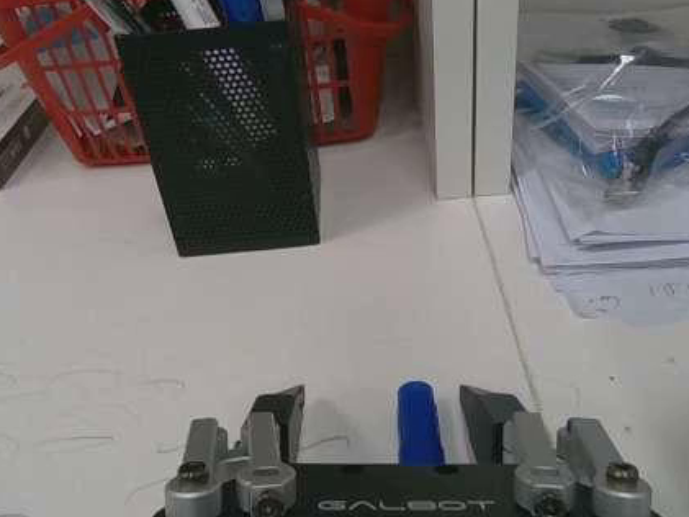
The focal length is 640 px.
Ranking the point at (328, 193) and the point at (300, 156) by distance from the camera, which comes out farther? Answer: the point at (328, 193)
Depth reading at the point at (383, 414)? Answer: 22.9 cm
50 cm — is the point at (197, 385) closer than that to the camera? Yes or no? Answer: yes
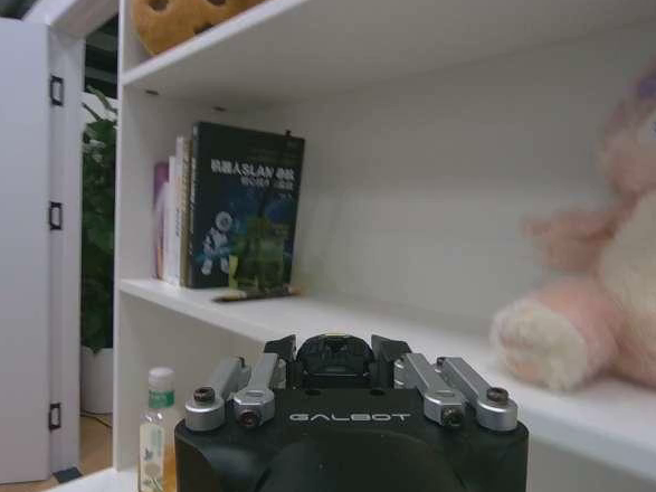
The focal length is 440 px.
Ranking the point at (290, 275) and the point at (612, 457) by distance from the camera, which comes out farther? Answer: the point at (290, 275)
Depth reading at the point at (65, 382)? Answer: 199.3 cm
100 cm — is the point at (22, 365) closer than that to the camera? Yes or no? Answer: no
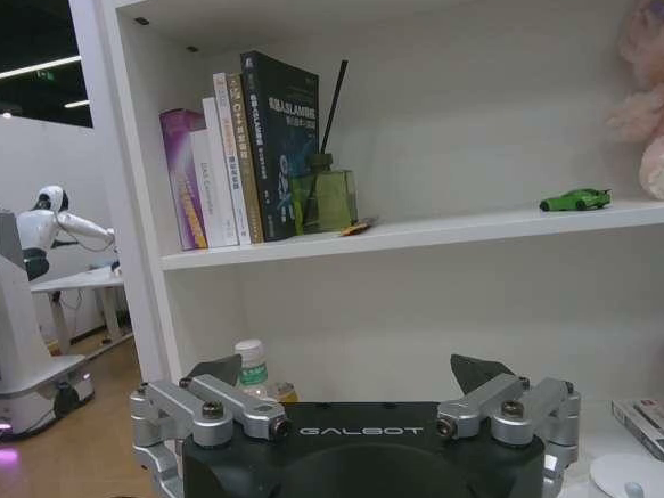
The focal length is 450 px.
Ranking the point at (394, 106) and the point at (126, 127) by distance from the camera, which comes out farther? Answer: the point at (394, 106)
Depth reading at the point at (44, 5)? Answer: 485.3 cm
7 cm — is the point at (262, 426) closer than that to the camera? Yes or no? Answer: no
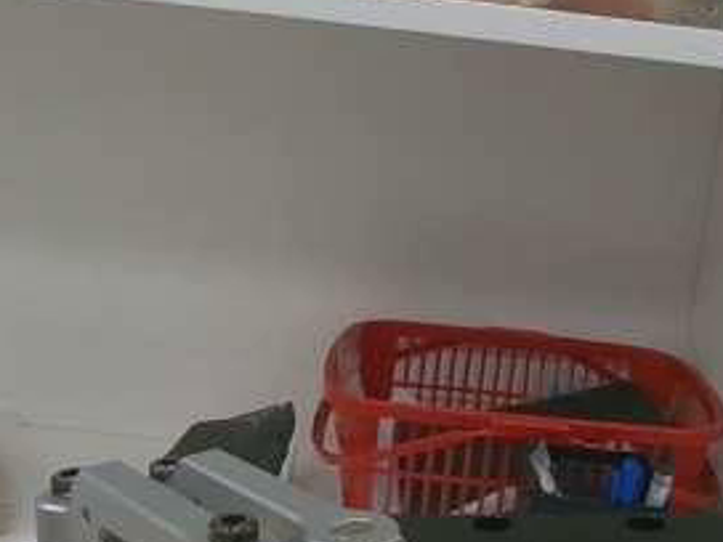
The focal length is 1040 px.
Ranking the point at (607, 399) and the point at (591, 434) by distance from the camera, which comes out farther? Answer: the point at (607, 399)
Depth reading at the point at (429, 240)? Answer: 77.4 cm
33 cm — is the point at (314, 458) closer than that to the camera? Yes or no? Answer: no
